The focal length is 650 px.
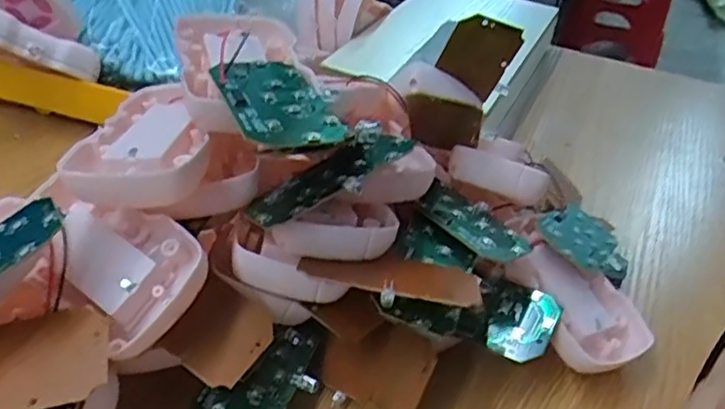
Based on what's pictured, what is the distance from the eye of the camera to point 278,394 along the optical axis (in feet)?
0.912

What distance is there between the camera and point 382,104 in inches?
13.68

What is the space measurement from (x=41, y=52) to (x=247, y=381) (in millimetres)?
277

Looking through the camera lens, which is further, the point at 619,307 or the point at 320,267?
the point at 619,307

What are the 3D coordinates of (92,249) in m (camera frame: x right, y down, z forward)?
(-0.107, 0.018, 0.258)

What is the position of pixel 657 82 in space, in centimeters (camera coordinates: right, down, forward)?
(30.5, -12.6, 67.0)

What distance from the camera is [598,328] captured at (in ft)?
1.050

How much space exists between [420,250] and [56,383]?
158mm

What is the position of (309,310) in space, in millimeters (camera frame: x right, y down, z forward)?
(-23, 46, 282)

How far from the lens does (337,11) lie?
1.744 feet

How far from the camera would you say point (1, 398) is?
8.20 inches

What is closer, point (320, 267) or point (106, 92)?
point (320, 267)

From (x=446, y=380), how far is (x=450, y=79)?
157mm

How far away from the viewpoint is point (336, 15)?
1.744 feet

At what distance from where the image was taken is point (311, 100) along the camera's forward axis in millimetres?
252

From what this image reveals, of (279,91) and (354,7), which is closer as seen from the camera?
(279,91)

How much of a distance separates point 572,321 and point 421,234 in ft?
0.285

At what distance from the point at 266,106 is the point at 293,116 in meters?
0.012

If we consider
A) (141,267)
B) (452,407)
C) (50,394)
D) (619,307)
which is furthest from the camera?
(619,307)

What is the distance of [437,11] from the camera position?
2.295ft

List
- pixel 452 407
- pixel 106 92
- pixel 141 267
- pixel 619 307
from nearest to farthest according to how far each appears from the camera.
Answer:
pixel 141 267, pixel 452 407, pixel 619 307, pixel 106 92

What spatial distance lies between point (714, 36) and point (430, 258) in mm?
2255

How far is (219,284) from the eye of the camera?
275mm
